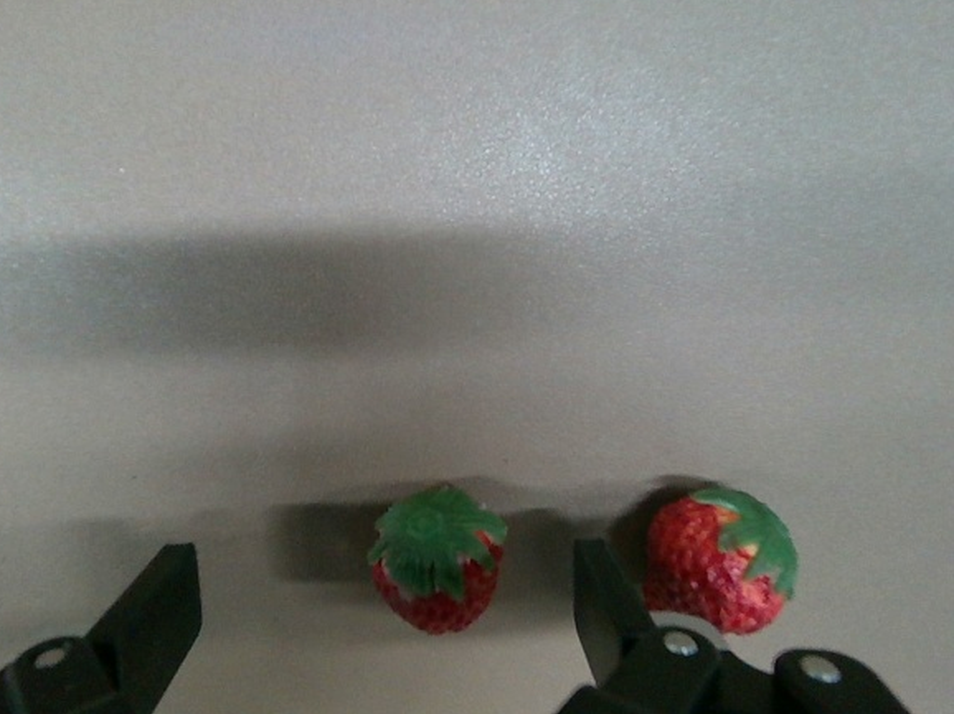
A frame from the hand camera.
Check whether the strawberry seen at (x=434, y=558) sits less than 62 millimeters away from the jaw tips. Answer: yes
